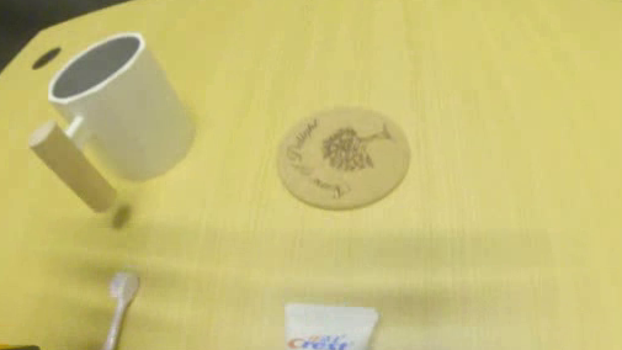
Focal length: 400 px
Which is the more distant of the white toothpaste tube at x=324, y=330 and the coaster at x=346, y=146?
The more distant is the coaster.
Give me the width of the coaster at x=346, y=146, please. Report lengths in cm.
Approximately 9.3 cm.
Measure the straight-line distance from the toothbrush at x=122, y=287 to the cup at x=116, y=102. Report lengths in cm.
Roughly 13.8 cm in a straight line.
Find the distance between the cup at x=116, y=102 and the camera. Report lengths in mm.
Its depth is about 207 mm.
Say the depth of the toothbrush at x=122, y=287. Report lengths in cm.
About 23.4 cm.
